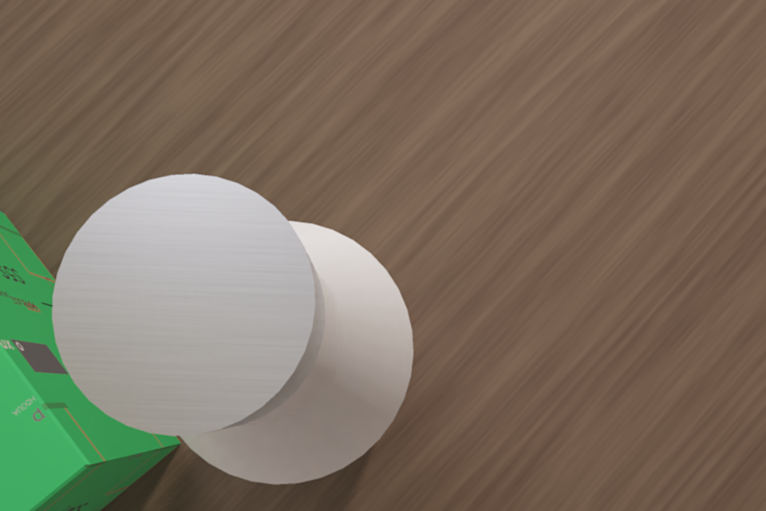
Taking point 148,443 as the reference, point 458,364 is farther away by 1.8 inches.
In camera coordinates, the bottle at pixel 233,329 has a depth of 3.5 inches.
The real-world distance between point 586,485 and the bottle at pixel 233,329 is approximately 10.0 inches.
